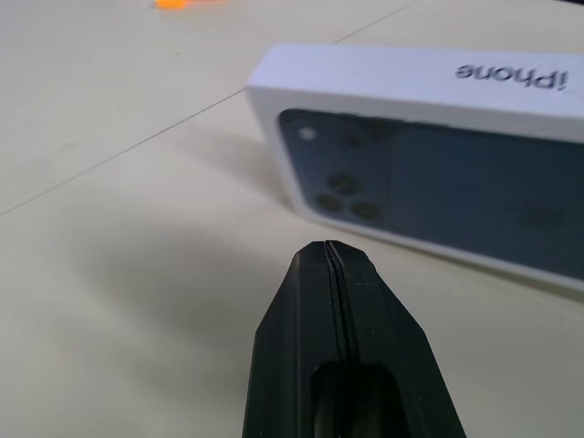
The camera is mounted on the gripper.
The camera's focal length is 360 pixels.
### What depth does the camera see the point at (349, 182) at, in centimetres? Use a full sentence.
The point at (349, 182) sits 14.6 centimetres from the camera.

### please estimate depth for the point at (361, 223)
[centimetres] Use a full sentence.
The z-distance from the camera to the point at (361, 223) is 16.4 centimetres.

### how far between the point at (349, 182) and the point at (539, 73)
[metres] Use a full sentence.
The estimated distance from the point at (539, 73) to the point at (349, 182) is 0.070 metres.

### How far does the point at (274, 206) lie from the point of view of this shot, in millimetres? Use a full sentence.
The range from the camera to the point at (274, 206) is 193 millimetres.

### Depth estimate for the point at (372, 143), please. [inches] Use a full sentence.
The distance between the lens and the point at (372, 143) is 4.9 inches.

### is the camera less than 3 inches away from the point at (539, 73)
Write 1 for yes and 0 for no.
0

